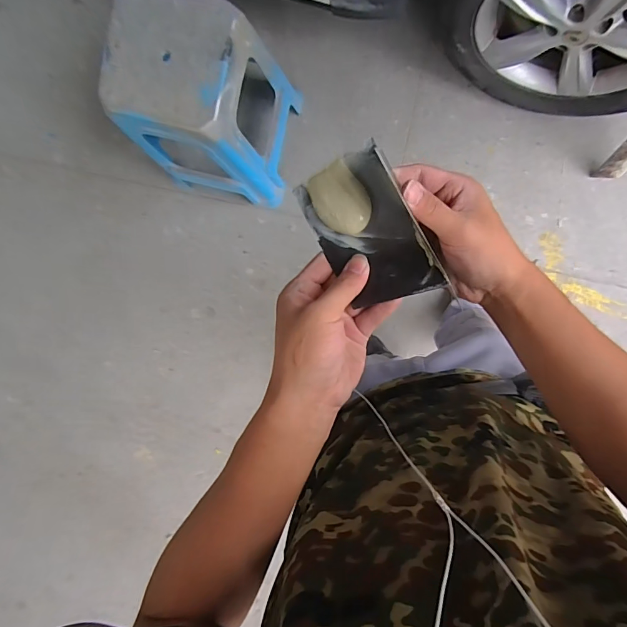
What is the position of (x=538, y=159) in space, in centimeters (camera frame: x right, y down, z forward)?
(69.7, -47.4, 121.8)

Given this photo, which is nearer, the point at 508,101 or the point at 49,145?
the point at 508,101

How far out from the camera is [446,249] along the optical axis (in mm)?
315

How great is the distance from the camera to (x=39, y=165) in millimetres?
1526

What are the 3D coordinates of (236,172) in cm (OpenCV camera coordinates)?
(-20.2, -37.5, 111.7)

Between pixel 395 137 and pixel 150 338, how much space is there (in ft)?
3.58

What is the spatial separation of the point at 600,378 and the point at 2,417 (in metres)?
2.08

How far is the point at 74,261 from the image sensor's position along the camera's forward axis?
140.7 cm

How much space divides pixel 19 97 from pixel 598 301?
2.09m

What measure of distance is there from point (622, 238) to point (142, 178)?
1.55 meters

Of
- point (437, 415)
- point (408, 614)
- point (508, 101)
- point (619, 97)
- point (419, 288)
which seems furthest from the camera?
point (508, 101)

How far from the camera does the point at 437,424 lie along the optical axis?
37.2cm

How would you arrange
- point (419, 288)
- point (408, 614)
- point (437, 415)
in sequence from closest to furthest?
1. point (408, 614)
2. point (419, 288)
3. point (437, 415)

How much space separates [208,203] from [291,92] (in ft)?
1.38

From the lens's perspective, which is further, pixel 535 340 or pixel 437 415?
pixel 437 415

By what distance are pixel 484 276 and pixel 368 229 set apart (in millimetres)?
99

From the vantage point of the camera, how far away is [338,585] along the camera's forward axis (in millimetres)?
238

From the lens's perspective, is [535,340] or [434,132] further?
[434,132]

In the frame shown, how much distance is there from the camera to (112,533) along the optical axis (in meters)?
1.50

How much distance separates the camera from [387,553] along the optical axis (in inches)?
9.51

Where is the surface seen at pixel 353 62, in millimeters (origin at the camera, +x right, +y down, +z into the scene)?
(129, -780, 1291)

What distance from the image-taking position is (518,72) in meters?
1.09

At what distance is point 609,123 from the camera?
116.2cm
